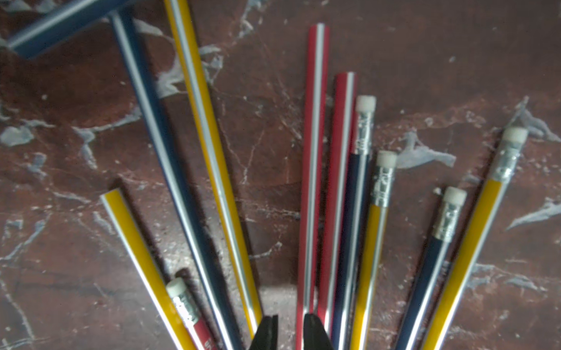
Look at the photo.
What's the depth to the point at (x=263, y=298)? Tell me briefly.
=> The camera is 116 mm from the point at (x=263, y=298).
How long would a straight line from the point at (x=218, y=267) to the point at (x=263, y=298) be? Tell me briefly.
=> Straight line: 24 mm.
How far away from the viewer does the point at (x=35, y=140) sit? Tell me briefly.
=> That's 105 mm.
